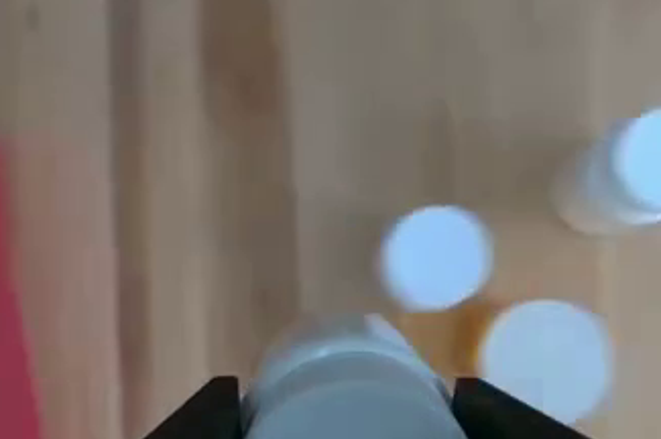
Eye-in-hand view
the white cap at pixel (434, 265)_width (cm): 3.8
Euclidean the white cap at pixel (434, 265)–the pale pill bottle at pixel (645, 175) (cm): 7.7
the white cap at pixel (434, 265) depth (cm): 23.0
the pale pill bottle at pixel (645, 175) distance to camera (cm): 22.3
